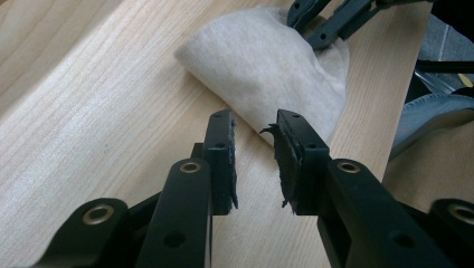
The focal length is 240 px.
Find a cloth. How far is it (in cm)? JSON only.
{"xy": [250, 58], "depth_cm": 12.3}
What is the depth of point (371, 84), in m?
0.181
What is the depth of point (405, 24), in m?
0.210
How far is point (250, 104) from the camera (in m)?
0.123
